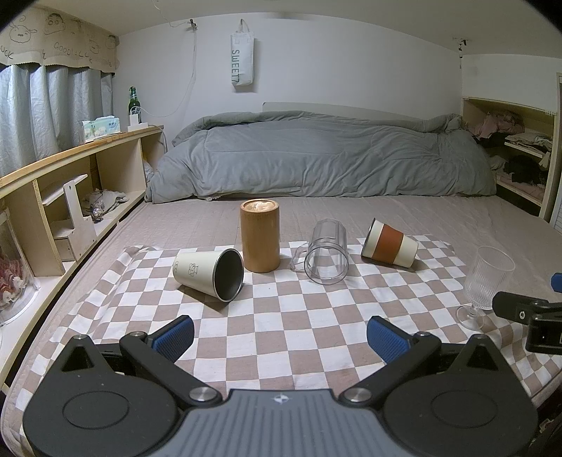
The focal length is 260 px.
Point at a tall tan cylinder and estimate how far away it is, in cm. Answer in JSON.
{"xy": [258, 213], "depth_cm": 43.1}
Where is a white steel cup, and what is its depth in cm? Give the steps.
Location: (227, 265)
Endpoints: (175, 279), (243, 274)
Apparent size = sqrt((243 - 175)^2 + (279 - 274)^2) = 68 px
Actual size: about 11.8 cm
Distance = focal length * actual size / apparent size = 260 * 11.8 / 68 = 45.1 cm
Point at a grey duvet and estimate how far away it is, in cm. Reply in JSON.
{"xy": [281, 153], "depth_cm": 107.9}
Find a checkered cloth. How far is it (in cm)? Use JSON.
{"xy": [289, 332], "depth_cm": 35.7}
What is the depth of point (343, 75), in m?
1.21
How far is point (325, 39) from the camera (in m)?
1.08
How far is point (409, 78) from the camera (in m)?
1.22
